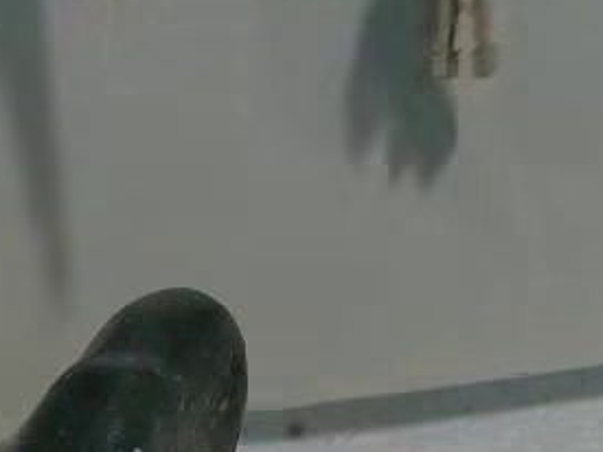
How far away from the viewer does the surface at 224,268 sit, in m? roughly 0.166 m
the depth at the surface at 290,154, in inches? roughly 6.3 in
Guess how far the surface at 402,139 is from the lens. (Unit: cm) roughly 16.1 cm
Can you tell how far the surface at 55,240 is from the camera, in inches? roughly 6.3 in
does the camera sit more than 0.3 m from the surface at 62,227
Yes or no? no
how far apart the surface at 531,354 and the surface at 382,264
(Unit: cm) roughly 4.2 cm
